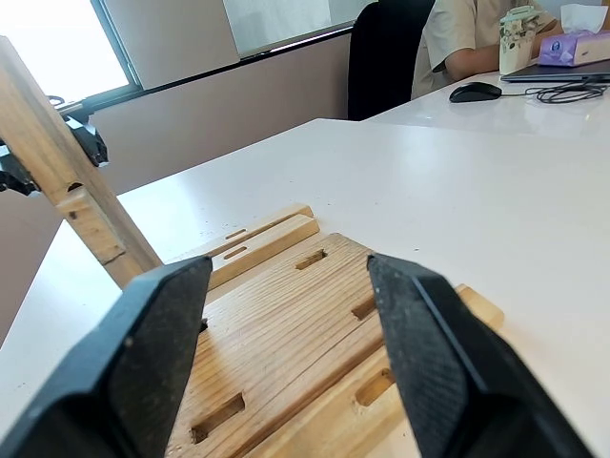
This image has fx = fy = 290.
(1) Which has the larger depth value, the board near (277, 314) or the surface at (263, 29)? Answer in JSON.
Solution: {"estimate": "surface at (263, 29)"}
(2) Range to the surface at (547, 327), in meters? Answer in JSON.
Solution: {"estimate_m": 0.195}
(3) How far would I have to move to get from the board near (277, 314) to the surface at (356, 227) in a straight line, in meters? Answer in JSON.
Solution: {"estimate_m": 0.177}
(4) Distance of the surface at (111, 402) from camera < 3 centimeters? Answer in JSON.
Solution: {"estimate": false}
